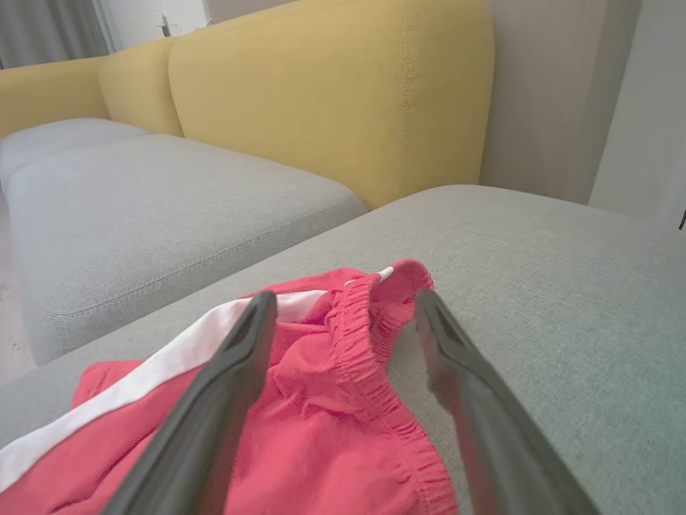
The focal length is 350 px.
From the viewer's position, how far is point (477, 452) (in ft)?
0.206

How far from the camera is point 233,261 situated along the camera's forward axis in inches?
20.11

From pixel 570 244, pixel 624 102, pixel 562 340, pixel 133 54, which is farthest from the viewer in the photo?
pixel 133 54

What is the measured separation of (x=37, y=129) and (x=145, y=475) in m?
2.377

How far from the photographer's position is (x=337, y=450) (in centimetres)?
15.9

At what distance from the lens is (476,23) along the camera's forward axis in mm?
647

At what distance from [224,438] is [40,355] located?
519 millimetres

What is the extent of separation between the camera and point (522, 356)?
23.2 cm

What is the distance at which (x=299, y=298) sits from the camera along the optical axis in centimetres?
20.9

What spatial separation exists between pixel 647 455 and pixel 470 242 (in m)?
0.240

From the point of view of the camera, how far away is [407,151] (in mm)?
654

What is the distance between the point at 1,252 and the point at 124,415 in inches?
69.40

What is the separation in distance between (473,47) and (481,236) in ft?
1.499

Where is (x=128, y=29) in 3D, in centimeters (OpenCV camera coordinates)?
(-141.3, -150.2, 228.8)

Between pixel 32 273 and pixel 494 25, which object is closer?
pixel 32 273

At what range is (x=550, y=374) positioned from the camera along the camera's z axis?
220 millimetres

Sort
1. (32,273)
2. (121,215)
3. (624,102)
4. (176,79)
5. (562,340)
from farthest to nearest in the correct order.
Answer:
(176,79) > (624,102) > (121,215) > (32,273) > (562,340)

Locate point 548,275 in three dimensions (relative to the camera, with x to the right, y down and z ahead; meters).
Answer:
(0.189, 0.016, 0.316)

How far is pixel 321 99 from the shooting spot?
2.380ft

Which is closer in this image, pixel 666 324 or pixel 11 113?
pixel 666 324

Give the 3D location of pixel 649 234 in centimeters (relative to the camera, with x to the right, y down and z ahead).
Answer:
(34.8, -2.7, 38.4)

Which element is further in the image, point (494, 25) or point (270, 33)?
point (270, 33)

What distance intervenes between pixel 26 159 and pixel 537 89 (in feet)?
5.086
